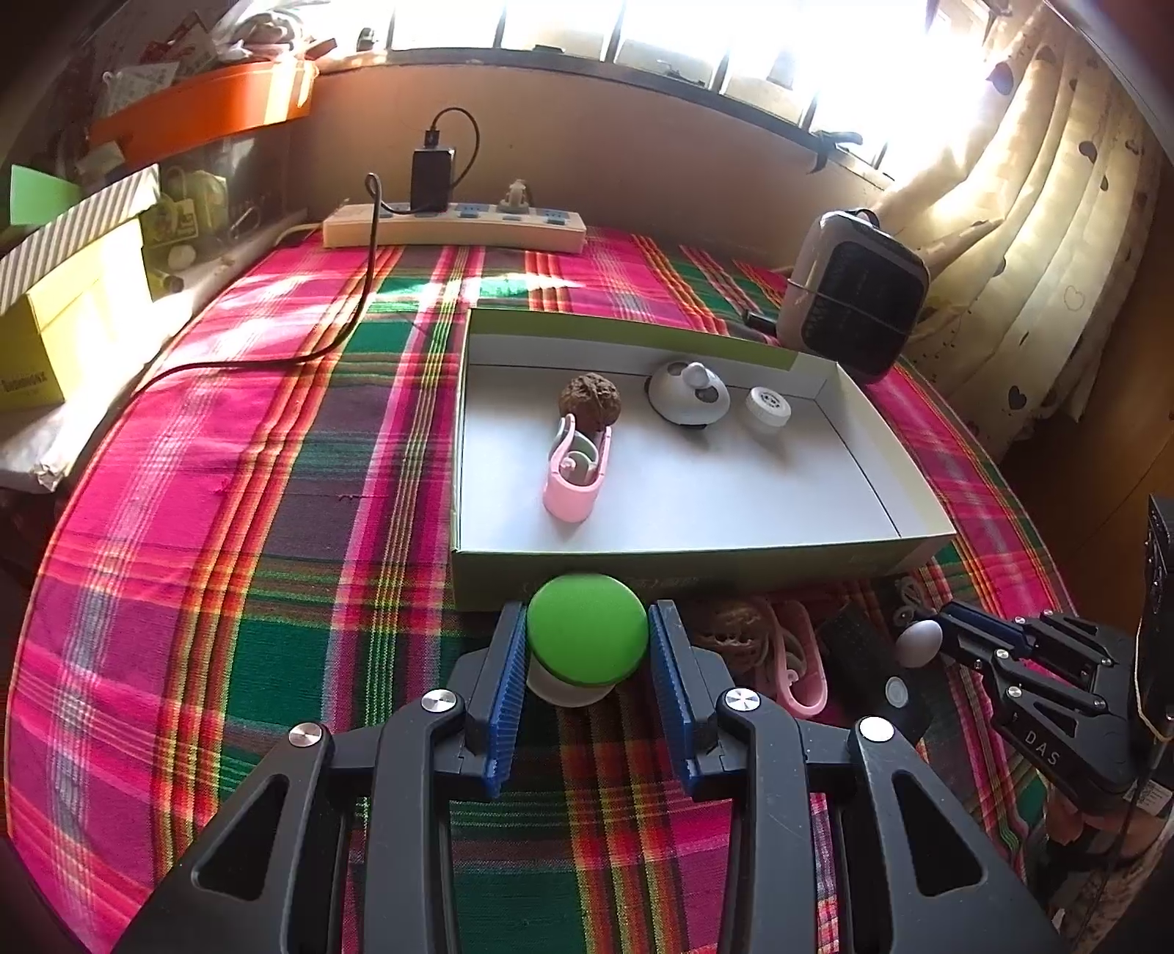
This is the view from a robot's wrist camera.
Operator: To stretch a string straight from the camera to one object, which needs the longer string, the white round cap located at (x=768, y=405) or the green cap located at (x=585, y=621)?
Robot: the white round cap
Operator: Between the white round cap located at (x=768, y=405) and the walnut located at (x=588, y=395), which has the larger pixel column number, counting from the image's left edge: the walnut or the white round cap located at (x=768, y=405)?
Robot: the white round cap
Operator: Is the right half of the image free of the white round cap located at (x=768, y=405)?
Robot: no
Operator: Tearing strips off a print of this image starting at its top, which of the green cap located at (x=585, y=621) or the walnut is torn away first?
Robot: the walnut
